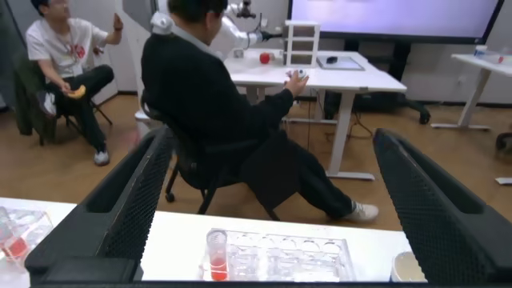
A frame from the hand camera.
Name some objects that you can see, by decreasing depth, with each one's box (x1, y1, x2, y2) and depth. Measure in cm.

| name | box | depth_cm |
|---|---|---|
| large display screen | [289, 0, 502, 43] | 243.3 |
| black office chair | [495, 133, 512, 154] | 228.7 |
| red apple | [260, 53, 270, 64] | 193.4 |
| white shelf rack | [283, 20, 321, 67] | 178.5 |
| black office chair | [142, 95, 299, 221] | 106.8 |
| clear plastic container | [200, 231, 356, 282] | 48.0 |
| clear tube with red liquid | [206, 230, 228, 281] | 38.5 |
| white paper cup | [390, 252, 427, 282] | 37.5 |

